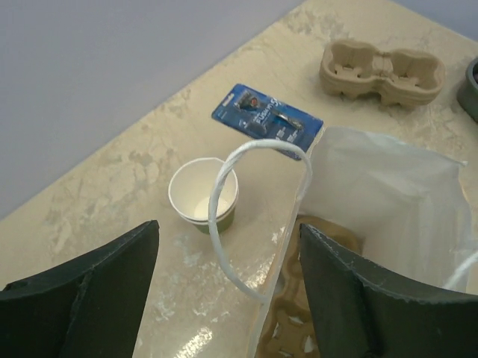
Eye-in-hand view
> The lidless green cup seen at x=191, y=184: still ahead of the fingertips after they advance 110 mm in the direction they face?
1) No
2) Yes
2)
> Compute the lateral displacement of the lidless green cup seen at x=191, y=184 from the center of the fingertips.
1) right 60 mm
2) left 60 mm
2)
